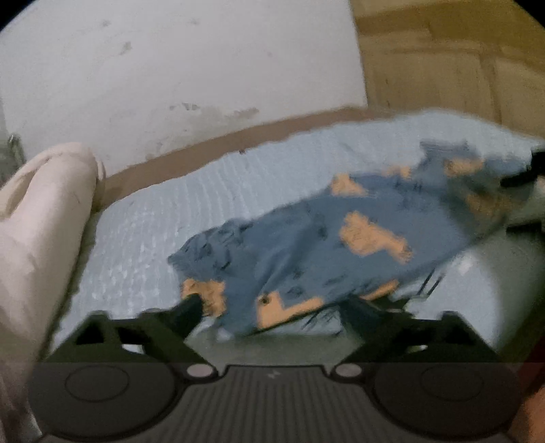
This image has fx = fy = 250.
1. Estimate the camera's range to the spot at column 252, row 278.
204 mm
2. depth of the spot at column 161, row 170
974 mm
3. Estimate, in the real 3D scene, the distance from the spot at column 159, row 229 to the spot at column 120, row 247.
79 mm
4. For this image, determine the depth of the spot at column 159, row 229.
388 mm
5. Estimate the distance from the camera to the spot at column 244, row 386.
53 mm
6. The spot at column 122, row 77 or the spot at column 120, row 247: which one is nearer the camera?
the spot at column 120, row 247
7. Say whether the spot at column 338, row 216 is located less than 200 mm from the camera that shot this.
no
